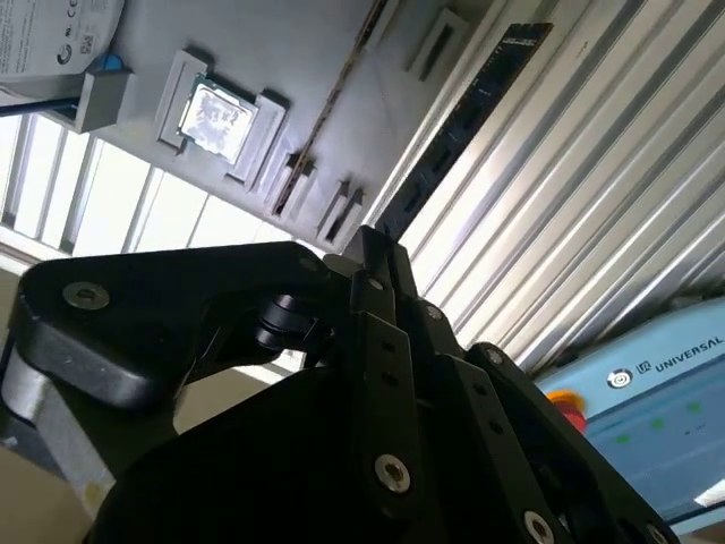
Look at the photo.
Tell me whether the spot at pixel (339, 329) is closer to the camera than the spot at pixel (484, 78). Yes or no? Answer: yes
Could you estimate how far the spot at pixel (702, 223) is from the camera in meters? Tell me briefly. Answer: About 0.300 m.
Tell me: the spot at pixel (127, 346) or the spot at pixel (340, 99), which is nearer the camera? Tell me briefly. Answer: The closer one is the spot at pixel (127, 346).
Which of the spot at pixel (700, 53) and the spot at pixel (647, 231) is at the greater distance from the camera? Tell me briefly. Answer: The spot at pixel (647, 231) sits farther back.
